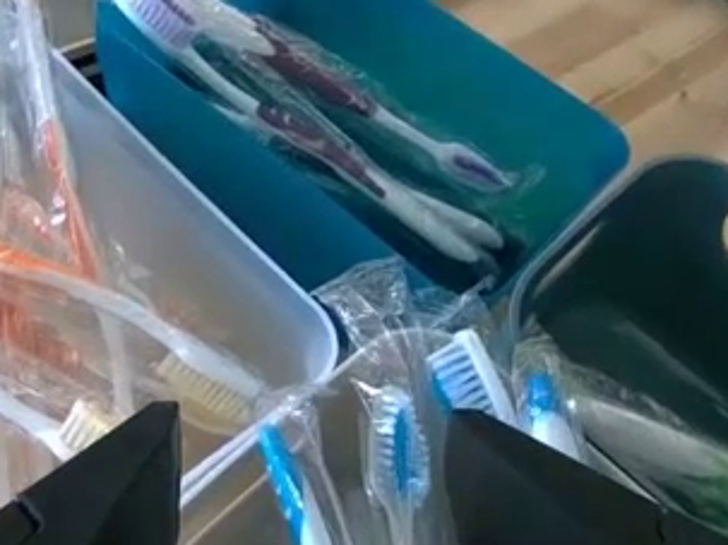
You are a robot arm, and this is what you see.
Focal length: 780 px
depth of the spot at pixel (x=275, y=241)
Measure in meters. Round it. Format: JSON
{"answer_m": 0.28}

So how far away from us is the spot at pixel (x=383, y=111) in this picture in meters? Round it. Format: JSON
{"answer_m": 0.33}

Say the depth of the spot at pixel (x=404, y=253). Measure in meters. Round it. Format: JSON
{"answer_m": 0.34}

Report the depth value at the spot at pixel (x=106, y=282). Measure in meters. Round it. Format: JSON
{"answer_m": 0.24}

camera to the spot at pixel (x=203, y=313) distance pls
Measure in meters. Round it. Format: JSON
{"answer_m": 0.25}

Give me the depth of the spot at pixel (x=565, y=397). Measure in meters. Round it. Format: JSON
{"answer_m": 0.21}

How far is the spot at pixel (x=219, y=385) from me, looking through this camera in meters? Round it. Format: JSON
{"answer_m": 0.23}

